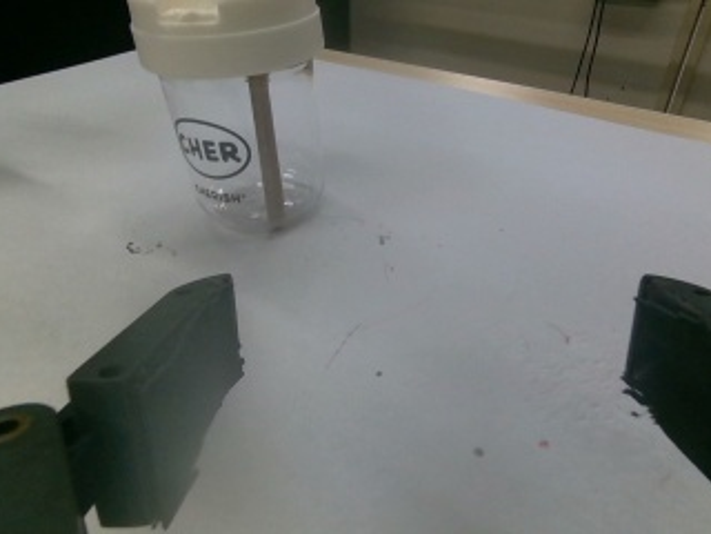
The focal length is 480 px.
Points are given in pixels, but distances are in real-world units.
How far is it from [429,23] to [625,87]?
61.1cm

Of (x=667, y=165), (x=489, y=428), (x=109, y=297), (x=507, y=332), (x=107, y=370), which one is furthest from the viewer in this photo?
(x=667, y=165)

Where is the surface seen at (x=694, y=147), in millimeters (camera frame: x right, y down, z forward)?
(237, -83, 319)

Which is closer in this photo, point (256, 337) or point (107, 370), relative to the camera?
point (107, 370)

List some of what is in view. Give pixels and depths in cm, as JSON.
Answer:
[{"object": "jar", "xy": [243, 156], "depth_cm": 22.7}]

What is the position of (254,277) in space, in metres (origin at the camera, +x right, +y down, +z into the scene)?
(-0.048, 0.005, 0.234)

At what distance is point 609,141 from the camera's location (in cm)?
33.3

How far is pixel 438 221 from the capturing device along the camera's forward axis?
26.3cm

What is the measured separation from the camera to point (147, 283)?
0.235 meters

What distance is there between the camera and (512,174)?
0.301 meters

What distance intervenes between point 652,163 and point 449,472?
264 millimetres

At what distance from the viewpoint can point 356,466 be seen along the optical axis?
154 millimetres

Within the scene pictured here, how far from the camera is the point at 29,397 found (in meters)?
0.186

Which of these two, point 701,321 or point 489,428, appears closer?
point 701,321

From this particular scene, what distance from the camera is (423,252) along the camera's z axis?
24.2 centimetres

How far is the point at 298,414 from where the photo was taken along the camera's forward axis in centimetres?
17.2

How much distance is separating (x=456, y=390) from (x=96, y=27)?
37.39 inches

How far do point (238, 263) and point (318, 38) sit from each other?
0.365ft
